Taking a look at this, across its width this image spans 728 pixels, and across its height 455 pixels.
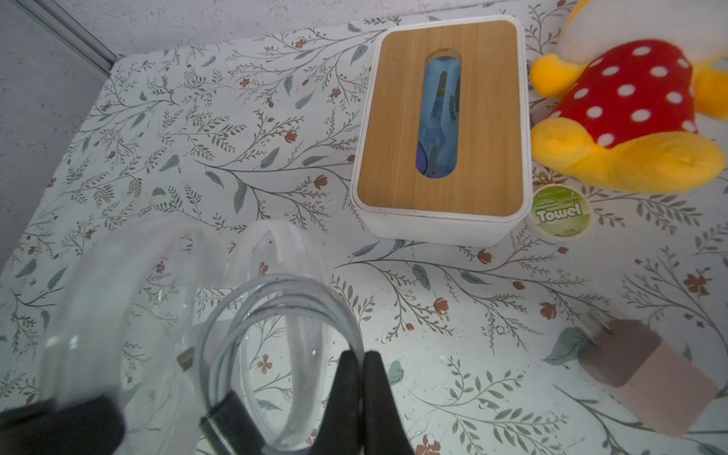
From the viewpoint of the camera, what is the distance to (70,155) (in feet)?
1.30

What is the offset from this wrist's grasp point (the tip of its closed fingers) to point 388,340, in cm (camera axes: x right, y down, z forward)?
(2.3, 4.1, 11.6)

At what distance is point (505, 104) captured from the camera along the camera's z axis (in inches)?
7.52

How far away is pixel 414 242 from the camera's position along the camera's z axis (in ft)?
0.77

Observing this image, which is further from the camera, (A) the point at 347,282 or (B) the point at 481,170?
(A) the point at 347,282

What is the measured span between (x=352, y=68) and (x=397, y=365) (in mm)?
317

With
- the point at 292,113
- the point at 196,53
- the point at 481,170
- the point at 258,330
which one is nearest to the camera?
the point at 481,170

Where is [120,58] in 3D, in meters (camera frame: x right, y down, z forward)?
(-0.433, -0.277, 0.458)

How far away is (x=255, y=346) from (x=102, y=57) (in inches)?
24.13

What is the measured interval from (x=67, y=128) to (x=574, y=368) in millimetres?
766

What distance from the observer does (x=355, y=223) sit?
0.25 meters

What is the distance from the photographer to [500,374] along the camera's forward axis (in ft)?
0.62

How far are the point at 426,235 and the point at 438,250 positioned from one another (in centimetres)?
2.5

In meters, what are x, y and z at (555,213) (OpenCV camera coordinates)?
(0.157, -0.007, 0.205)

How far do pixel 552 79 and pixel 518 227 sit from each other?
0.12 meters

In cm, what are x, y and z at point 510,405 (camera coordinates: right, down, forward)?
(10.7, 12.1, 18.1)

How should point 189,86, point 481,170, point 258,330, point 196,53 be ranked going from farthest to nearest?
1. point 196,53
2. point 189,86
3. point 258,330
4. point 481,170

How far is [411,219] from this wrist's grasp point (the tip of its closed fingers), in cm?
10.9

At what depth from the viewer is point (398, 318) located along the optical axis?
8.48 inches

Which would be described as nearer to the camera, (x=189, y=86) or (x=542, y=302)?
(x=542, y=302)

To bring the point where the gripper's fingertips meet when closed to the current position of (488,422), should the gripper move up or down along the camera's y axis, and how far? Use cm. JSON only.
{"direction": "down", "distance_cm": 8.2}

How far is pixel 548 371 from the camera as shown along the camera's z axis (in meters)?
0.18

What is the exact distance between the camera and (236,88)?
1.181ft

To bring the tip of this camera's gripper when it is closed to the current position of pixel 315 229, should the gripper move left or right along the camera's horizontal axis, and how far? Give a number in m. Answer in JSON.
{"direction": "left", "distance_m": 0.047}

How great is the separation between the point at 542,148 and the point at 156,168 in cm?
43.7

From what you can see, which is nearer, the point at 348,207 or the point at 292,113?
the point at 348,207

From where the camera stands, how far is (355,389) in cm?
7.4
